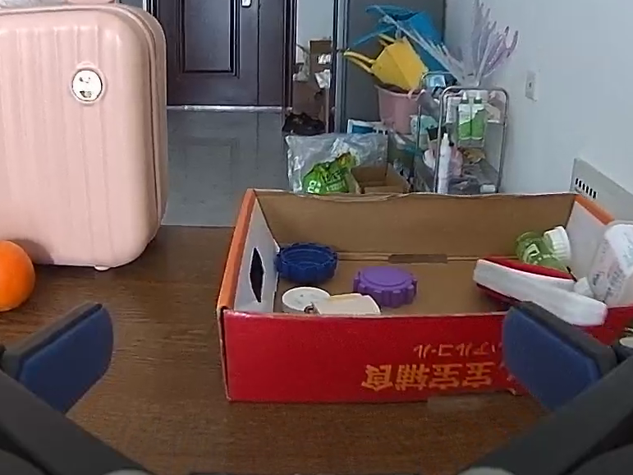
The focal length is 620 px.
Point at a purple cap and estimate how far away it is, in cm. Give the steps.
Position in the image: (386, 282)
Edges: (352, 287), (416, 287)
Size in the image = 416 - 352 = 64 px
Physical size: about 5.4 cm
Depth = focal length * physical size / size in the image = 620 * 5.4 / 64 = 52.3 cm
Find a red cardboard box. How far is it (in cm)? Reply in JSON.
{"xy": [361, 368], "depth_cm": 36.5}
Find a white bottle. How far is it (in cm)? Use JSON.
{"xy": [632, 261], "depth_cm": 38.2}
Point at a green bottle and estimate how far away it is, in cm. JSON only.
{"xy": [543, 246], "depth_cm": 55.0}
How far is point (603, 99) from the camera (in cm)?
141.7
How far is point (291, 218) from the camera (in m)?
0.576
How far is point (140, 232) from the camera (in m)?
0.528
